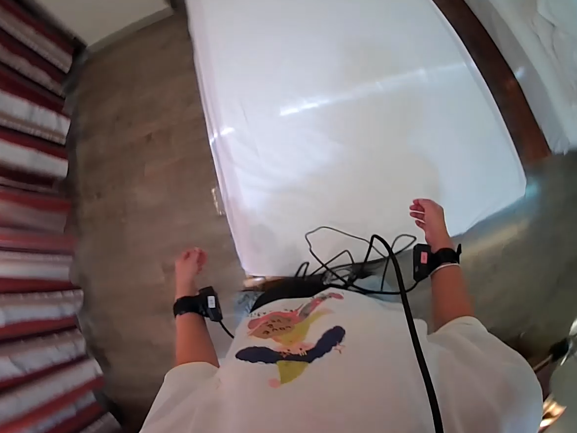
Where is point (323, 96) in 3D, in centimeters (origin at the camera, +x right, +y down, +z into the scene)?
(12.8, -42.8, 102.5)

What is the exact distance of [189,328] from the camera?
1.669 feet

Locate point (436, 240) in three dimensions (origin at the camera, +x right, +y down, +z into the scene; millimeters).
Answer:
(303, 51, 565)

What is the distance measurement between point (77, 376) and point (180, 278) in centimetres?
116.8

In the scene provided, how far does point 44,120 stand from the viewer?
1.166 metres

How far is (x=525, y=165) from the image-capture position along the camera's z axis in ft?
4.771

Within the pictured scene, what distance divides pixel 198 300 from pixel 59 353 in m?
1.144

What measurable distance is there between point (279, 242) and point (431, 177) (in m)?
0.577

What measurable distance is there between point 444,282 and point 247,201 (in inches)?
27.95

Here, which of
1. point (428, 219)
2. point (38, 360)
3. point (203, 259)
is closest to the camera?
point (428, 219)

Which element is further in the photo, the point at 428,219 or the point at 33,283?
the point at 33,283

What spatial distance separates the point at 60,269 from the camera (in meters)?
1.207

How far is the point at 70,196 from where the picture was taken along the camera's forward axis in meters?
1.469

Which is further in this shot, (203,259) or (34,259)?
(34,259)

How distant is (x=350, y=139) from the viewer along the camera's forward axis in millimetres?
1007

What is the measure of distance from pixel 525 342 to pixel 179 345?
5.597 ft

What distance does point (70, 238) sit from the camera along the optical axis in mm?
1387

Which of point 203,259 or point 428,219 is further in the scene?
point 203,259

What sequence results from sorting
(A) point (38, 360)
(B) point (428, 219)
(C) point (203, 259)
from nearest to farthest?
1. (B) point (428, 219)
2. (C) point (203, 259)
3. (A) point (38, 360)

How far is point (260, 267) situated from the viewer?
1.017 meters

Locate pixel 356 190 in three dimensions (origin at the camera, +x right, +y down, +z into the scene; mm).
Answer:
(224, -83, 976)

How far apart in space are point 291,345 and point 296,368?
43mm

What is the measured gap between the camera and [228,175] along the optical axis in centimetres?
104.3
